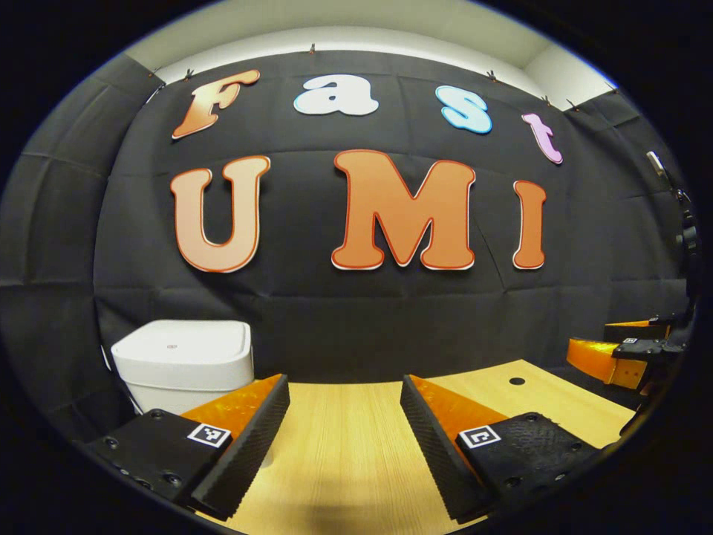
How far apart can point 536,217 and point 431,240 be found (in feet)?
0.974

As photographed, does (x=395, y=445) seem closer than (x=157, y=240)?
Yes

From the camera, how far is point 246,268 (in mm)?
387

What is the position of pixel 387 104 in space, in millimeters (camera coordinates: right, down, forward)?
(70, -387, 384)

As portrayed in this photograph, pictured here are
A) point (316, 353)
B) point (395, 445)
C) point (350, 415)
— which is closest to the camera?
point (395, 445)

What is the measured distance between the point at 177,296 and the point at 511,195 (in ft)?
2.403

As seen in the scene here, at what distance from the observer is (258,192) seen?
368 millimetres

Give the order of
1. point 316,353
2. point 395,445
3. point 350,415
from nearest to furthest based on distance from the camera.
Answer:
point 395,445 < point 350,415 < point 316,353

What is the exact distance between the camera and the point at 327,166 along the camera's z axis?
379 mm

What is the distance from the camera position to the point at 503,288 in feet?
1.419

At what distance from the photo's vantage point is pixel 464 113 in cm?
39.1

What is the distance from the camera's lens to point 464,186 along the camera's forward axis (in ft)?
1.304

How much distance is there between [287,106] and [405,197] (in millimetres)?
332

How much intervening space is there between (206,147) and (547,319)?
938 mm

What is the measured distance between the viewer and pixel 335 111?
0.377 metres

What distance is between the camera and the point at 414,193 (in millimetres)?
388

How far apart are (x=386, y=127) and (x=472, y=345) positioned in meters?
0.536

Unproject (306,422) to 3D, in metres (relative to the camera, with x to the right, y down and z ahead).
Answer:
(-0.081, 0.298, 0.317)

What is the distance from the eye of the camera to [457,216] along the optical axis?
1.312 ft

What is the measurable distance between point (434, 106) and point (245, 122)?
16.05 inches

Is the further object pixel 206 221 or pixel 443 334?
pixel 443 334

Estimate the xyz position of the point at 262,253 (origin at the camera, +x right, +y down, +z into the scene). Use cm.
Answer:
(-16.2, -2.9, 38.8)

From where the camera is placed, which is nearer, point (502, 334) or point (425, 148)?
point (425, 148)
